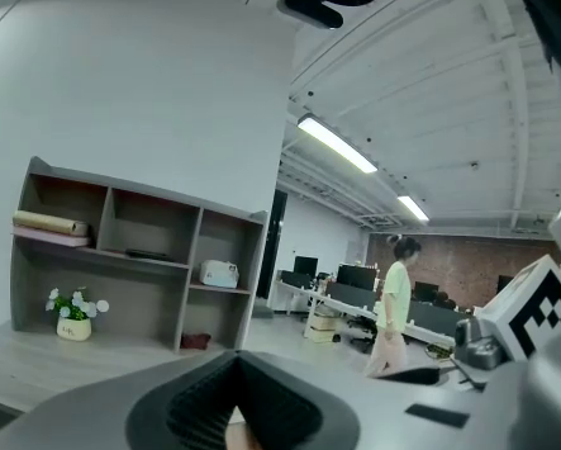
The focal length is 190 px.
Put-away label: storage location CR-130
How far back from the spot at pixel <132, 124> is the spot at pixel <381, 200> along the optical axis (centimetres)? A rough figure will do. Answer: 382 cm
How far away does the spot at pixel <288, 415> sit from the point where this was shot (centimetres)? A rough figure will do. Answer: 6 cm
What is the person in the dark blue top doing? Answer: The person's top is actually pale yellow-green, and they seem to be walking through the office.
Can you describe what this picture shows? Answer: A wide-angle view from a gripper shows a grey shelf unit with a few items on the left and an office with desks, monitors and a person on the right.
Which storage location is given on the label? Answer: CR-130
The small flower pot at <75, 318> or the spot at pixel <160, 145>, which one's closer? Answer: the small flower pot at <75, 318>
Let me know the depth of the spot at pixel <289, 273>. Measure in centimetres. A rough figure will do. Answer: 373 cm
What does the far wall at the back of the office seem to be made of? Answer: Brick
